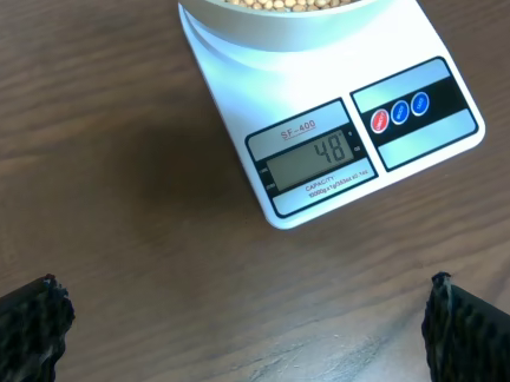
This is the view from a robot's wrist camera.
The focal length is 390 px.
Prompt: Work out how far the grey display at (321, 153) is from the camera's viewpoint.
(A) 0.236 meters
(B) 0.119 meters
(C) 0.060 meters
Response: (A) 0.236 meters

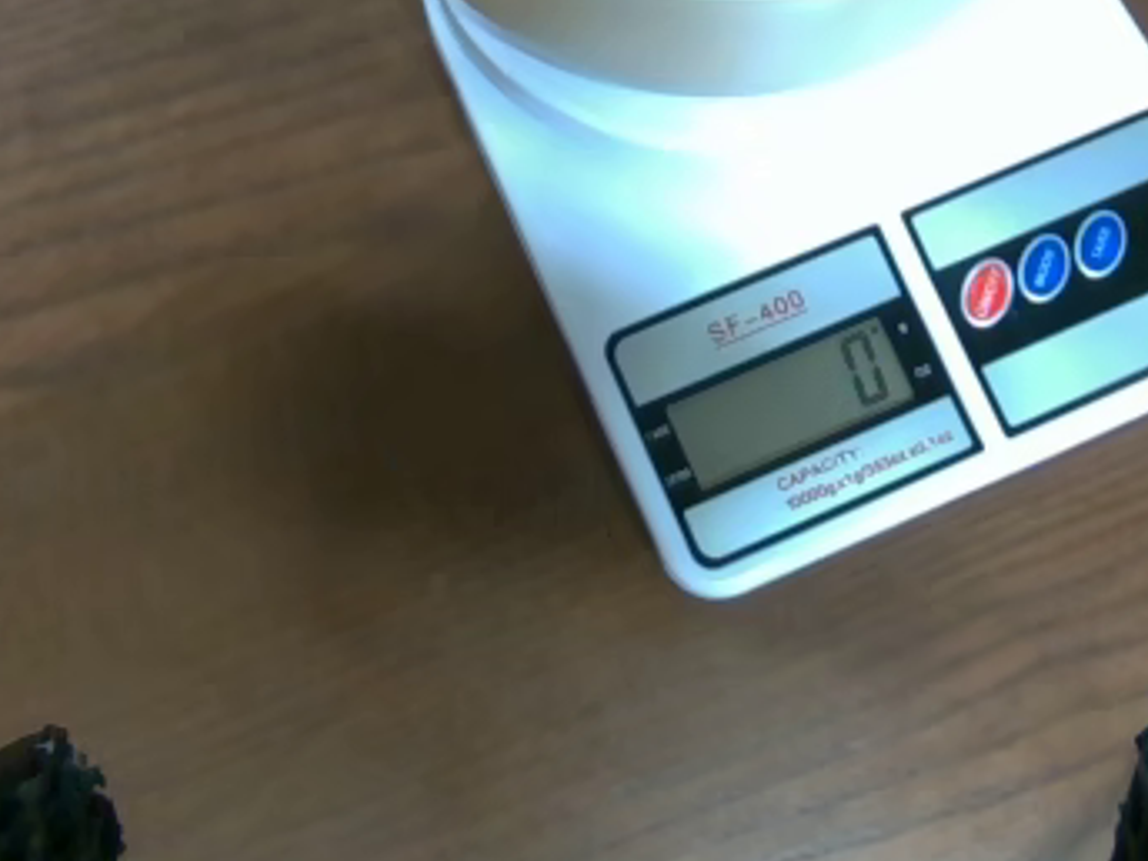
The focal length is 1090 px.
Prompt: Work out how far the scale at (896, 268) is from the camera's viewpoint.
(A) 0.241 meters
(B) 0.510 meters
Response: (A) 0.241 meters

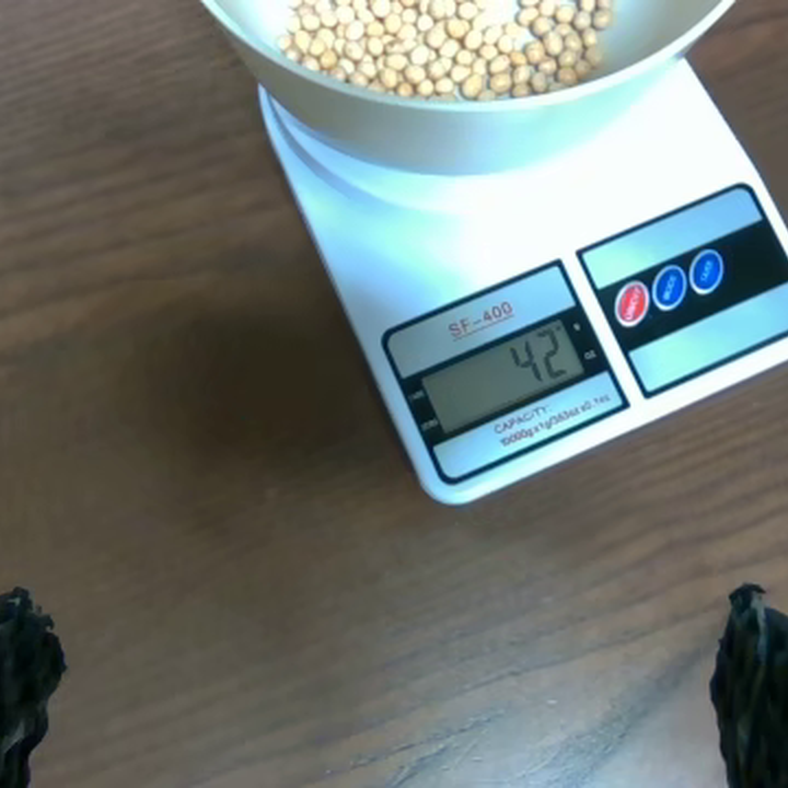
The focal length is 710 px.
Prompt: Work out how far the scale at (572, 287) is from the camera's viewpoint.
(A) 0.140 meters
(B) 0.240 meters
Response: (B) 0.240 meters

